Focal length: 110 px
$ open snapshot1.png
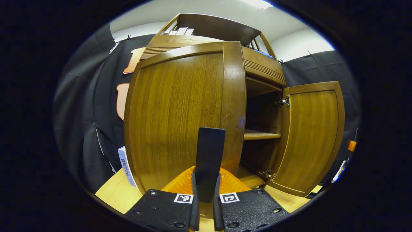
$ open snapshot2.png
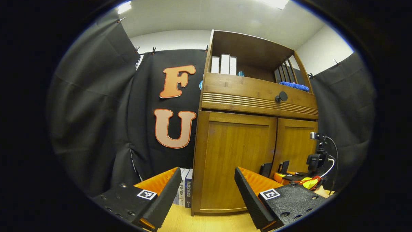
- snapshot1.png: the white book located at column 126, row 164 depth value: 0.304m.
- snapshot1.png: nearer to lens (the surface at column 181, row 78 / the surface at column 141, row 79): The surface at column 181, row 78.
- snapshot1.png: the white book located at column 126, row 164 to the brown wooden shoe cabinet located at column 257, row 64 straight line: 0.701m.
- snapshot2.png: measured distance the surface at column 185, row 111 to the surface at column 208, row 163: 0.518m.
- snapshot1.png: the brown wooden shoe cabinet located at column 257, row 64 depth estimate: 0.294m.
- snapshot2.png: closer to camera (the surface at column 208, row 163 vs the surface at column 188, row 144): The surface at column 208, row 163.
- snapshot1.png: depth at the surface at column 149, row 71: 0.188m.
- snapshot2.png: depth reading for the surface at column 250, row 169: 0.315m.
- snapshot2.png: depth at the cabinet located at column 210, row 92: 0.353m.
